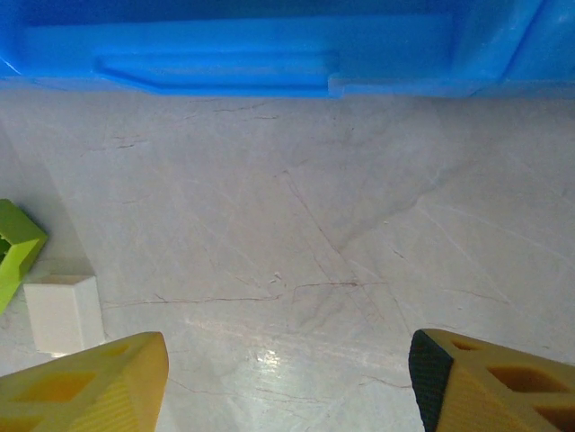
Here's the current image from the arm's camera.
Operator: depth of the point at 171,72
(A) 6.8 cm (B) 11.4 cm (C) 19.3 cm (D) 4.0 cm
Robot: B
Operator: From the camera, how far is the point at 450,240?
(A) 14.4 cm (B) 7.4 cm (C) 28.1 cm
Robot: A
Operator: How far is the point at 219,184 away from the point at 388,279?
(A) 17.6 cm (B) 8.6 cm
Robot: B
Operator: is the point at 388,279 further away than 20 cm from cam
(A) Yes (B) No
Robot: B
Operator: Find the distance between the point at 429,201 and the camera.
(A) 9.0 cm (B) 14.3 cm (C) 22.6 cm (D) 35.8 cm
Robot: B
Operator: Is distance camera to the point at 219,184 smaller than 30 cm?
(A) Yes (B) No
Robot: A
